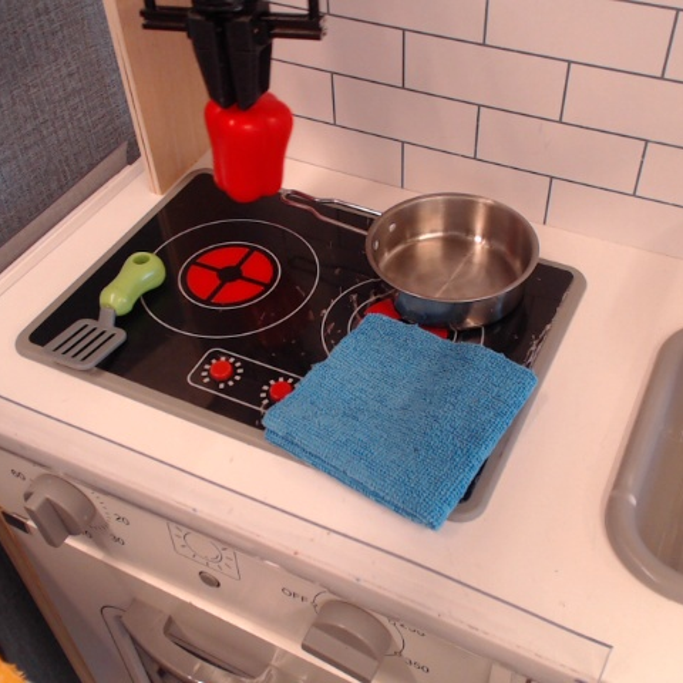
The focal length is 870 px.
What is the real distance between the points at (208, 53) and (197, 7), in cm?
2.3
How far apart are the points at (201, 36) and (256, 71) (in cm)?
3.3
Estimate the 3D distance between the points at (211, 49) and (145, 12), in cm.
4.4
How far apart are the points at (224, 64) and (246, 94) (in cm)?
2.2
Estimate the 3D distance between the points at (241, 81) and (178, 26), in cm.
4.5
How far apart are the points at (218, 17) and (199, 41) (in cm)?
1.6
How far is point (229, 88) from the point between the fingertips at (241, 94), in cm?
0.7
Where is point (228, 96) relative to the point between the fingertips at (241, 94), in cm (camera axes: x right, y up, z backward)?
-0.7, -0.1, 0.2
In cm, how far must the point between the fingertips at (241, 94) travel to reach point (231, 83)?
0.8
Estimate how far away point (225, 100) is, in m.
0.481
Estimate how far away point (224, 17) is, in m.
0.455
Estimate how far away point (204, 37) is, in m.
0.455
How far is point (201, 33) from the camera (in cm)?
45.4
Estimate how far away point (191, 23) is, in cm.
45.2
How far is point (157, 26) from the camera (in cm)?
46.9
